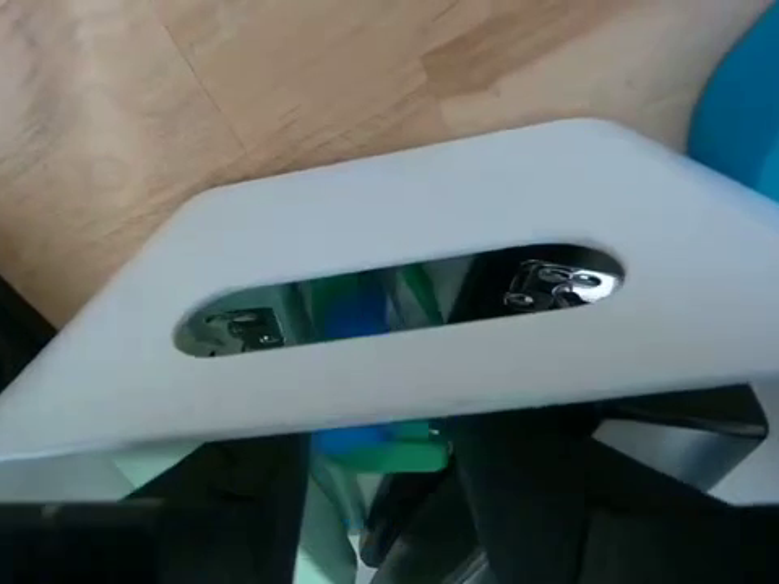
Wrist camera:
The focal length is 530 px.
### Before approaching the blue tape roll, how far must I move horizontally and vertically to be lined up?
70 mm to the right and 51 mm up

